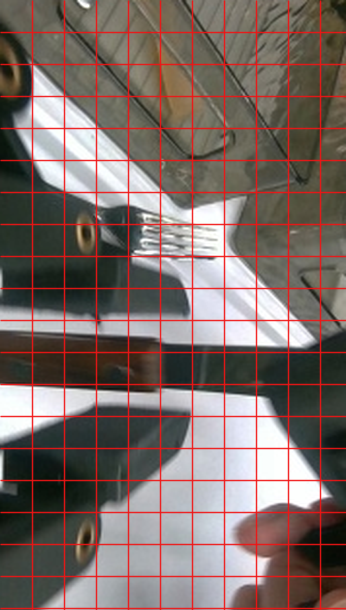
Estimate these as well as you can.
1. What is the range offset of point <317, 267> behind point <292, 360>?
around 17.7 centimetres
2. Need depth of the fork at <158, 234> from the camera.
around 23.4 centimetres
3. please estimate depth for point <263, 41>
around 29.6 centimetres
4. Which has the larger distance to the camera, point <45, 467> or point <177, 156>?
point <177, 156>
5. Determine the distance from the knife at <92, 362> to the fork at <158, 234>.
around 15.7 centimetres
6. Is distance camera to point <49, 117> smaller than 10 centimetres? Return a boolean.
false
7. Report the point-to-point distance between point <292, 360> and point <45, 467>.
around 5.0 centimetres
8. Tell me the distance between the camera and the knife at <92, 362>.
around 8.5 centimetres
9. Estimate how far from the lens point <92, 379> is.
around 8.6 centimetres
